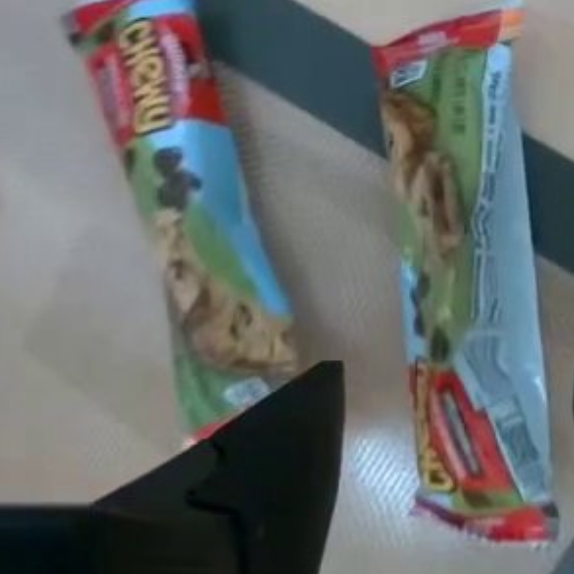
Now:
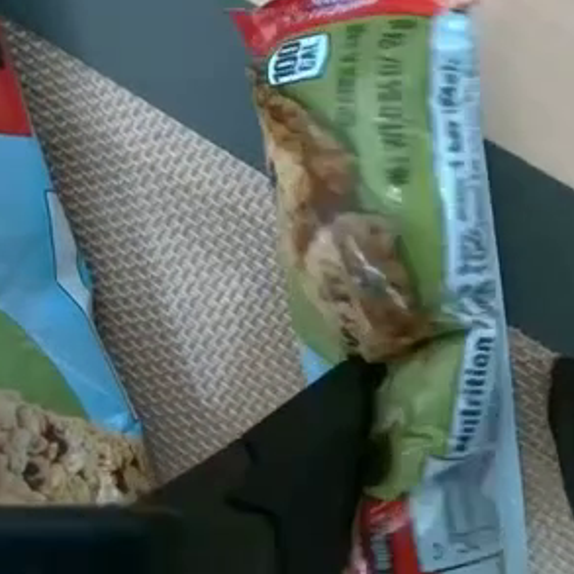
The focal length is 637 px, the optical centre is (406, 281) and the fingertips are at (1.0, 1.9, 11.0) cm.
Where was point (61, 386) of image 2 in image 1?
[249, 282]
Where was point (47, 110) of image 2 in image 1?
[234, 112]
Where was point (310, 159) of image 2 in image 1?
[412, 125]
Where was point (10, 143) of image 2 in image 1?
[222, 129]
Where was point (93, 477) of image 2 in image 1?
[269, 336]
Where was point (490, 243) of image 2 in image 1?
[522, 180]
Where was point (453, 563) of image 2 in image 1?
[489, 402]
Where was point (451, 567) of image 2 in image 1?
[489, 404]
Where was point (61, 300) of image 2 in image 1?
[249, 228]
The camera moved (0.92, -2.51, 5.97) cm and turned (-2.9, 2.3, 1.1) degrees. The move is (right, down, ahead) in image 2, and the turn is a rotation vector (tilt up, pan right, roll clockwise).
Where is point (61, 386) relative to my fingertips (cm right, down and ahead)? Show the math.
Same point in image 1: (249, 282)
Lens distortion: small
With the camera's turn undone = (249, 282) rotated by (2.9, -2.3, -1.1) degrees = (221, 253)
Shift in x = 221 − 61 = 160 px
Pixels from centre = 221 − 406 = -185 px
Depth = (focal length × move right − pixels from centre × move ahead) ÷ shift = (637 × 0.92 − (-185) × 5.97) ÷ 160 = (586.04 − (-1104.45)) ÷ 160 = 1690.49 ÷ 160 = 10.6 cm
Right of the camera = (x − centre x) × depth ÷ focal length = (61 − 406) × 10.6 ÷ 637 = -5.7 cm
Down from the camera = (y − centre y) × depth ÷ focal length = (386 − 281) × 10.6 ÷ 637 = 1.7 cm
Offset = (right, down, depth) − fingertips = (-5.7, 1.7, 10.6) − (1.0, 1.9, 11.0) = (-6.7, -0.2, -0.4) cm
Would closing now pinch that exact spot? no
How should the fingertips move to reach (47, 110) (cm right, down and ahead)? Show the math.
Same point in image 1: (234, 112)
Lens distortion: small
With the camera's turn undone = (234, 112) rotated by (2.9, -2.3, -1.1) degrees = (200, 78)
Shift in x = 200 − 47 = 153 px
Pixels from centre = 200 − 406 = -206 px
Depth = (focal length × move right − pixels from centre × move ahead) ÷ shift = (637 × 0.92 − (-206) × 5.97) ÷ 153 = (586.04 − (-1229.82)) ÷ 153 = 1815.86 ÷ 153 = 11.9 cm
Right of the camera = (x − centre x) × depth ÷ focal length = (47 − 406) × 11.9 ÷ 637 = -6.7 cm
Down from the camera = (y − centre y) × depth ÷ focal length = (110 − 281) × 11.9 ÷ 637 = -3.2 cm
Offset = (right, down, depth) − fingertips = (-6.7, -3.2, 11.9) − (1.0, 1.9, 11.0) = (-7.7, -5.1, 0.9) cm
Would closing now pinch that exact spot? no
